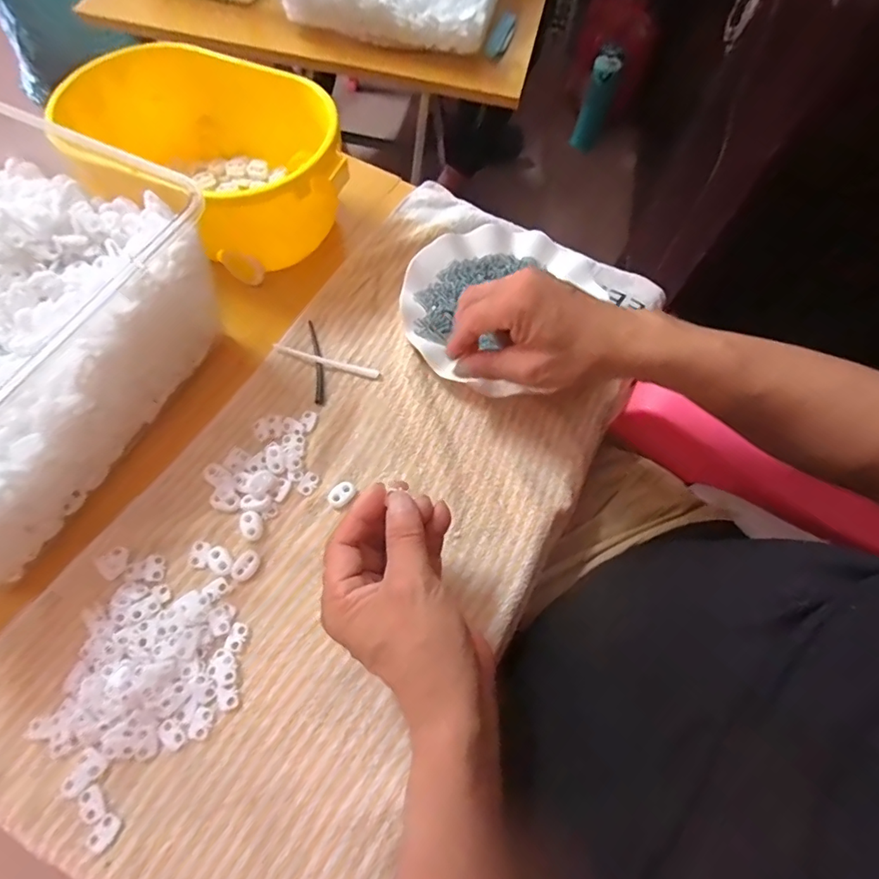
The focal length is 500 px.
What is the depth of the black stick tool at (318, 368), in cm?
43.7
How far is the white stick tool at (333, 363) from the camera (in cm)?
43.2
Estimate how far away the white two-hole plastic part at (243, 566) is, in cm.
35.7
